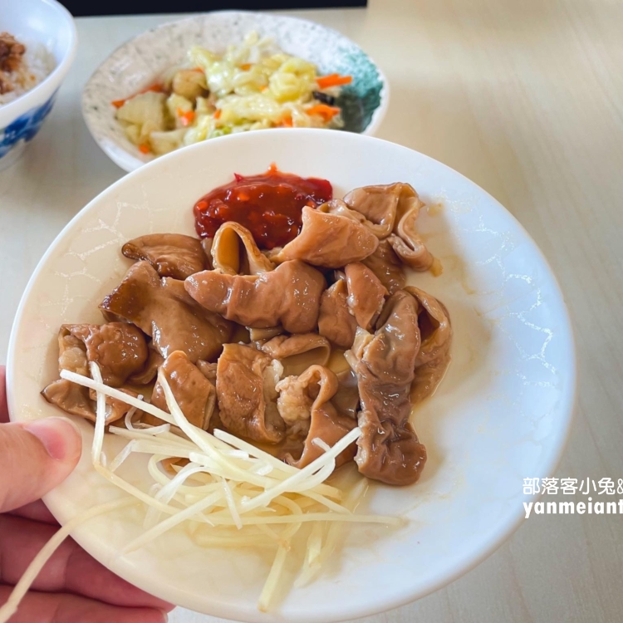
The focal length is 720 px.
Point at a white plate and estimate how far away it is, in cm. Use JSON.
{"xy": [217, 38], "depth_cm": 41.3}
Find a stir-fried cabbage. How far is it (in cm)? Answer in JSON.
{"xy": [230, 97], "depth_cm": 38.6}
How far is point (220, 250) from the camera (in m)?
0.287
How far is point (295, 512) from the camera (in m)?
0.241
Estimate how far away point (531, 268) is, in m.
0.262
